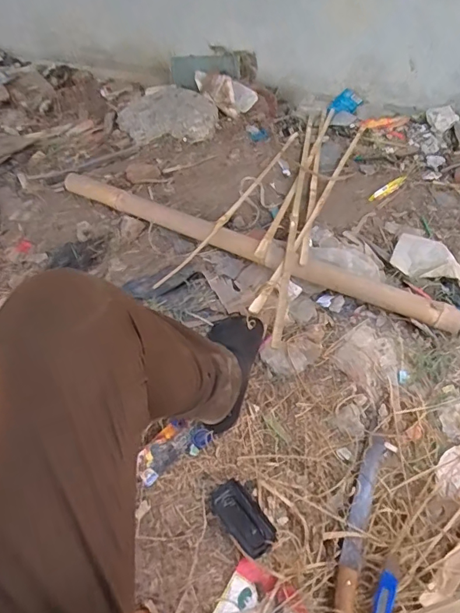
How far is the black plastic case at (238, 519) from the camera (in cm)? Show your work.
Endpoints: (217, 486), (268, 550)
True size ≈ 12.2 cm
Apparent size = √((268 - 217)² + (550 - 486)²) = 82 px
Focal length ≈ 460 px
Depth = focal length · true size / apparent size = 460 · 12.2 / 82 = 68.4 cm
